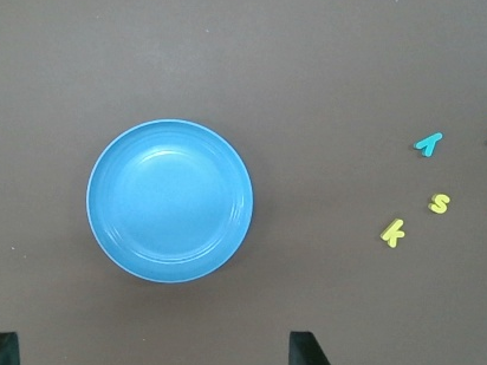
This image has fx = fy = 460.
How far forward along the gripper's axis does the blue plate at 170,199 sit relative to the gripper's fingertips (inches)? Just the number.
15.7
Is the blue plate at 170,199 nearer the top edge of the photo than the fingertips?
yes
